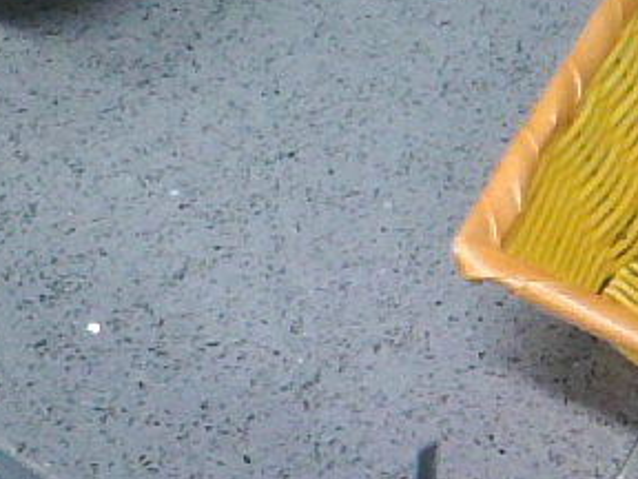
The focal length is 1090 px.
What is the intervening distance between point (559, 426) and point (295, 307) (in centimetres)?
9.9

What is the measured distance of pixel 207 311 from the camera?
380 millimetres

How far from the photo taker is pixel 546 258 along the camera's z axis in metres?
0.328

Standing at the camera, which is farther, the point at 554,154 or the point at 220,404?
the point at 220,404

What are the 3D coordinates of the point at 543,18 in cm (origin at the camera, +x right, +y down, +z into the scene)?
(9.4, -9.2, 45.6)

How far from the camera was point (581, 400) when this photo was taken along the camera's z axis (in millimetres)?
348

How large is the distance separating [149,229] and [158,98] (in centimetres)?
6.5

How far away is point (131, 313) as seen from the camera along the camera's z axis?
1.253ft

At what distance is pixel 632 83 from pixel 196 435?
0.613ft

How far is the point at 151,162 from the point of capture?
423 mm

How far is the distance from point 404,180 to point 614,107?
86 mm

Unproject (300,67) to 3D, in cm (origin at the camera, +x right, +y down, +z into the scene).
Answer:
(-0.7, -7.0, 44.8)

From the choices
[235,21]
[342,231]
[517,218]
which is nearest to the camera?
[517,218]

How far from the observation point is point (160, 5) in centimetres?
47.5

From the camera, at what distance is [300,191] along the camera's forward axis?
410 millimetres

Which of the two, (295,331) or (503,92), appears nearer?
(295,331)

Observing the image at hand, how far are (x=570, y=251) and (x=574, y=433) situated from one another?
0.190ft

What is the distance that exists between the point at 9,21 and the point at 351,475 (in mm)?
255

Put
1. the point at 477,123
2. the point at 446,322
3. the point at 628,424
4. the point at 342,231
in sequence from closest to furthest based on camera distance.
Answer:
the point at 628,424
the point at 446,322
the point at 342,231
the point at 477,123

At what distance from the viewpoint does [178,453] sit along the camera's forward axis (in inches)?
13.72

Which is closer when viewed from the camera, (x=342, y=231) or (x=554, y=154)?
(x=554, y=154)

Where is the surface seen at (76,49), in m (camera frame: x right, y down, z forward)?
(-0.100, -0.078, 0.462)

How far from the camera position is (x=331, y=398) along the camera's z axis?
1.169 feet
